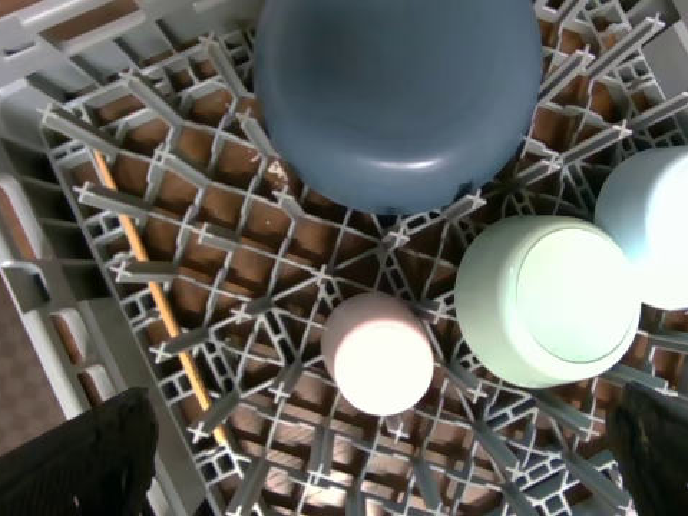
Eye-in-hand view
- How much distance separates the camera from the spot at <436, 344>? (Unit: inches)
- 14.0 in
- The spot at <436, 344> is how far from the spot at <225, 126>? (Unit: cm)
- 23.4 cm
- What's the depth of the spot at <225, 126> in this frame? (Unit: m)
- 0.365 m
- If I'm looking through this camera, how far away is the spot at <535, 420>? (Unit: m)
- 0.352 m
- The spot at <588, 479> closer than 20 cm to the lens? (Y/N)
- N
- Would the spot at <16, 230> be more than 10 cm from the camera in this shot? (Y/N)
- Y
